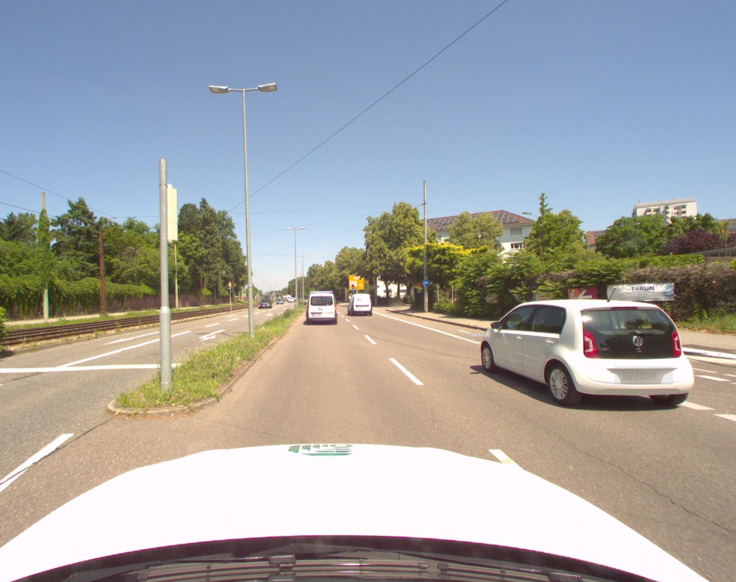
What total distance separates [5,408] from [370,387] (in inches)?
221

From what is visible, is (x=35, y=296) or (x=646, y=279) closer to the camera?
(x=646, y=279)

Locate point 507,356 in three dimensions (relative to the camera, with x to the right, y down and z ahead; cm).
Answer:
(245, 116, 753)

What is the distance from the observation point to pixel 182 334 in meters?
17.7

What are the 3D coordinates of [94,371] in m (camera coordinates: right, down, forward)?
(-6.08, 1.76, 8.08)

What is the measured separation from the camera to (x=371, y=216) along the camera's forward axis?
64.4 meters

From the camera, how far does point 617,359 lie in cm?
525

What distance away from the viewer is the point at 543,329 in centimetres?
644

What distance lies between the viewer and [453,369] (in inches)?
342

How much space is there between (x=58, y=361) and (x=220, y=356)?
18.8 ft

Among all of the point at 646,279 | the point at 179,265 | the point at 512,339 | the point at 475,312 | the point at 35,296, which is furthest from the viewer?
the point at 179,265

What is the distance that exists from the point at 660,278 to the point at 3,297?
3825cm

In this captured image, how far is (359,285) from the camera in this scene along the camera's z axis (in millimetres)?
80009

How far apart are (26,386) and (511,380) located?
904 cm

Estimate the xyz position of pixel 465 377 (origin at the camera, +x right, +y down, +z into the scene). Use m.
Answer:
(1.77, 1.60, 7.81)

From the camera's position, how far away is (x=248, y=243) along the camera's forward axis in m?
13.2

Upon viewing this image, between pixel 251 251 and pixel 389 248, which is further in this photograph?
pixel 389 248

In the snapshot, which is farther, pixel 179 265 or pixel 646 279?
pixel 179 265

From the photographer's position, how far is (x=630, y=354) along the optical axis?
5.24 meters

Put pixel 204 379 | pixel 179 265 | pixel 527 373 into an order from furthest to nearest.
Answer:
pixel 179 265 → pixel 527 373 → pixel 204 379

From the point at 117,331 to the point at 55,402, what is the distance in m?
17.1

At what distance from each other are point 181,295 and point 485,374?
66817mm

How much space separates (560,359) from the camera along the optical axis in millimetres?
5972
